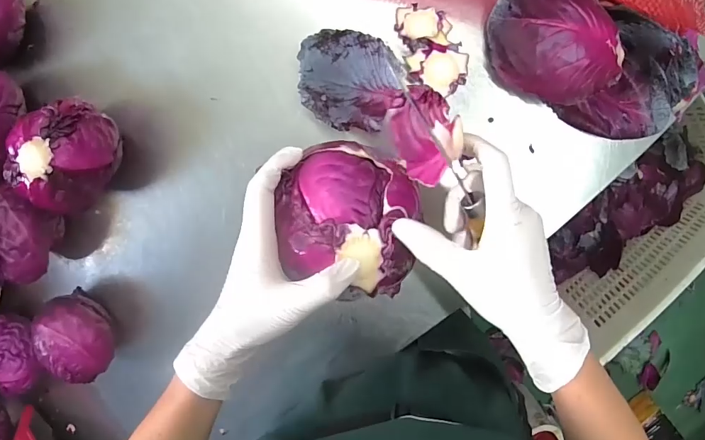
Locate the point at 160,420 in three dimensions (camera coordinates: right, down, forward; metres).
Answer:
(-0.140, 0.147, 0.274)

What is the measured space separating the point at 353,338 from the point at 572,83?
32.4cm

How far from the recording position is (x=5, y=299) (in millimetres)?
430

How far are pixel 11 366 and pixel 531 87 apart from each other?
61.7 cm

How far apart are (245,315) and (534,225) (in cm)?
20.5

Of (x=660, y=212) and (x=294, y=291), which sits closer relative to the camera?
(x=294, y=291)

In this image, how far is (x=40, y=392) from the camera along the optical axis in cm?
44.8

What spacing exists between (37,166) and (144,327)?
0.233 m

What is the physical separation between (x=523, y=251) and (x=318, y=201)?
138mm

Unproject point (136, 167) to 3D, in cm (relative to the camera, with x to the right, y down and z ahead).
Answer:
(-21.9, -5.9, 40.9)

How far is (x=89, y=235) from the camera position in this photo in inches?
16.46

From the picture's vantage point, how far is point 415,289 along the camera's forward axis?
1.368ft

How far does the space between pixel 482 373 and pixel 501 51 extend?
329mm

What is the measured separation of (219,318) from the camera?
29.1cm

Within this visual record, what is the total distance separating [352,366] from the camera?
0.430 m

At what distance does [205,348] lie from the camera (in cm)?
28.5

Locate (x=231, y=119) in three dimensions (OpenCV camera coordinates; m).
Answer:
(-0.111, -0.096, 0.392)

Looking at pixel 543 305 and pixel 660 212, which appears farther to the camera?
pixel 660 212

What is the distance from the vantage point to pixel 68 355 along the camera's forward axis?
1.144ft

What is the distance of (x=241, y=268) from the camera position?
0.977 feet
